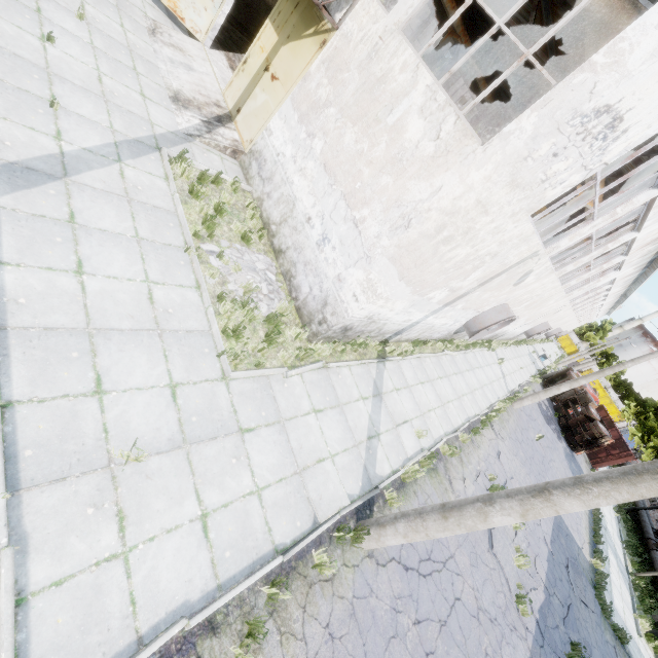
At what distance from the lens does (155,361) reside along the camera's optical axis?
5.32 metres

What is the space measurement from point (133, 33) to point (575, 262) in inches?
646

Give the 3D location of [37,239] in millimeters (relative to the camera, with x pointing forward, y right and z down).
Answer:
(4941, -4378, -1351)

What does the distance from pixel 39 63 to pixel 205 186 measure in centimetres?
365

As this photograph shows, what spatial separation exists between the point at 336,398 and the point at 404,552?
143 inches

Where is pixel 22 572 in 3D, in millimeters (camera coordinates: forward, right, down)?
(3275, -3055, 2421)

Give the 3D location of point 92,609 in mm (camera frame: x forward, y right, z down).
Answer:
(3490, -2514, 2972)

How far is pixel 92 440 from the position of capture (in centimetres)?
421

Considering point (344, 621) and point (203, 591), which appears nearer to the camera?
point (203, 591)

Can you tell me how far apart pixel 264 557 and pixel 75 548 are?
8.31ft

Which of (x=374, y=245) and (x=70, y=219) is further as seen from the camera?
(x=374, y=245)

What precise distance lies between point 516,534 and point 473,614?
16.0 ft

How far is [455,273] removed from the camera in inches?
309

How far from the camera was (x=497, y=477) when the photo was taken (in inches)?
473

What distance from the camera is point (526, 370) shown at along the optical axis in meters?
29.3

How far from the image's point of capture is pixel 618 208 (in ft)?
27.6

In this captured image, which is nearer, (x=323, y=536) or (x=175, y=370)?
(x=175, y=370)

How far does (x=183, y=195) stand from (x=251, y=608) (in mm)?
8084

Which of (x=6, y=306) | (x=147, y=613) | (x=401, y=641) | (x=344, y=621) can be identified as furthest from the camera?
(x=401, y=641)

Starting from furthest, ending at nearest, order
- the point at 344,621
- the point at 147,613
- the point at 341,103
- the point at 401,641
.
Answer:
the point at 341,103 → the point at 401,641 → the point at 344,621 → the point at 147,613

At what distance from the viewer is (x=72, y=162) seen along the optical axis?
19.8 ft

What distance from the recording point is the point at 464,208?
6160mm

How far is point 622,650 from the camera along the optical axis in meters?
13.2
